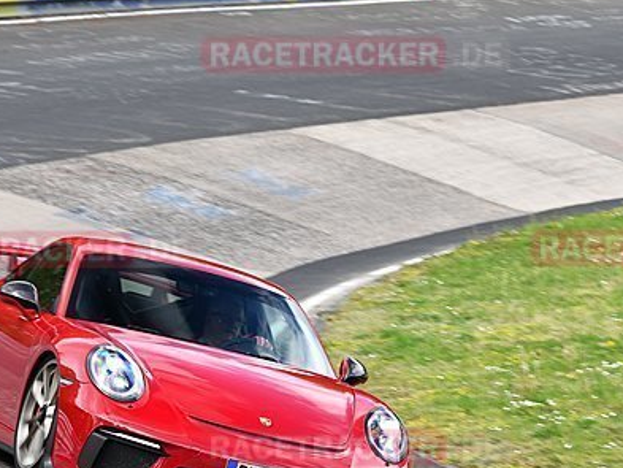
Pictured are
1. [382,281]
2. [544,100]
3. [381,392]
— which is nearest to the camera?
[381,392]

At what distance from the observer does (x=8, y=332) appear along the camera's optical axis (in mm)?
19141

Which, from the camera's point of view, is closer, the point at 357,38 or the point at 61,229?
the point at 61,229

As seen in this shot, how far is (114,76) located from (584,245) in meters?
13.1

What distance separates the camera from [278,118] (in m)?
43.3

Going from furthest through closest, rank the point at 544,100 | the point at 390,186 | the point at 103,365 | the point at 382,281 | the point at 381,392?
the point at 544,100 > the point at 390,186 > the point at 382,281 > the point at 381,392 > the point at 103,365

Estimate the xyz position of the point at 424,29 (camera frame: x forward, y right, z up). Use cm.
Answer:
(5416, 167, 303)

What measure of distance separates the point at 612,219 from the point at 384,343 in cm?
940

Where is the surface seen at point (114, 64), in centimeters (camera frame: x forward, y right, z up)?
(4773, -257, 222)

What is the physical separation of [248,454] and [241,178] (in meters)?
21.9

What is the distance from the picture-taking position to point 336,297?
30886mm

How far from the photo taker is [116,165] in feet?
123

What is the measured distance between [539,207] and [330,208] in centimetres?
277

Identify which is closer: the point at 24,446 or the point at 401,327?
the point at 24,446

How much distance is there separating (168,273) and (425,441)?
3.51 metres

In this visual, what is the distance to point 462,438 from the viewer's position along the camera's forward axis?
22365 millimetres

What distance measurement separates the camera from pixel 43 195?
34982 mm

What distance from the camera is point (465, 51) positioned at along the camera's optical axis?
52.2m

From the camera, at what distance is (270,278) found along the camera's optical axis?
32568 millimetres

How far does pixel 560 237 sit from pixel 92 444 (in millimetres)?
18928

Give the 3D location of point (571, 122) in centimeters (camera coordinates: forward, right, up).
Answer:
(4511, 322, 137)

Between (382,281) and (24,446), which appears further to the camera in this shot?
(382,281)

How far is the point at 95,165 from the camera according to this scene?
37.3 meters
